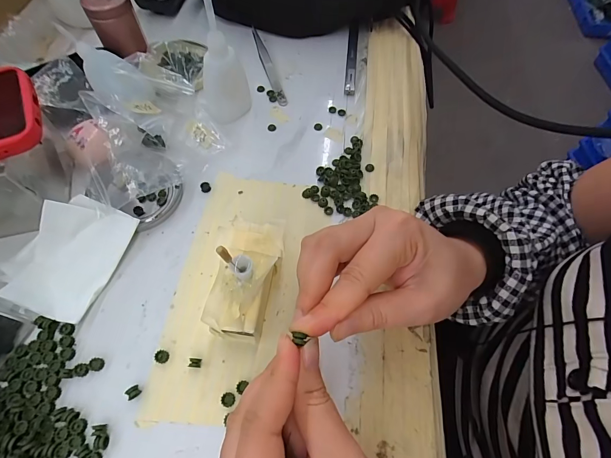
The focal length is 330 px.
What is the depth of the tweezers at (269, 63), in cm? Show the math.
Edges: (253, 27), (284, 105)
Real size parallel to the image plane ≈ 9.5 cm
Apparent size = √((284 - 253)² + (105 - 27)²) = 84 px
Depth = focal length · real size / apparent size = 330 · 9.5 / 84 = 37.3 cm
